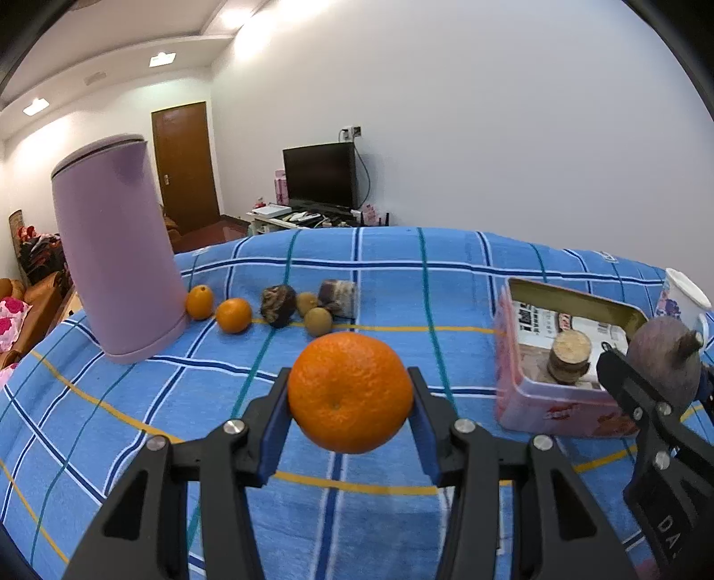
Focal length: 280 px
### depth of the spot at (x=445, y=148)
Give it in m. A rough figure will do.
1.18 m

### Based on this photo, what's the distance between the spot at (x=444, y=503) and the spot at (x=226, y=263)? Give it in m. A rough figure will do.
0.34 m

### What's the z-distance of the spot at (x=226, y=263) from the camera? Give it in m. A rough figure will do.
0.33 m

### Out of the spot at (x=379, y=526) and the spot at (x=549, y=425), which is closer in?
the spot at (x=379, y=526)

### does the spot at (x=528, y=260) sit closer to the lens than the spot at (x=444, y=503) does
nope

